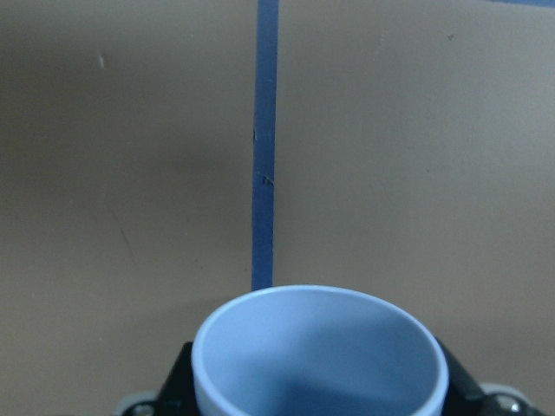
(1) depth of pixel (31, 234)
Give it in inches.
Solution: 7.0
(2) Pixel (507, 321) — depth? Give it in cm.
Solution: 21.0
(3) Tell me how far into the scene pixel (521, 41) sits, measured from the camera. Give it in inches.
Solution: 8.3
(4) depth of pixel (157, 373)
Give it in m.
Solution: 0.186
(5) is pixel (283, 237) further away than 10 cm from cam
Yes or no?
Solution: yes
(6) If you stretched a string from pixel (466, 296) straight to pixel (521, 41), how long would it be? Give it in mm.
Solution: 137
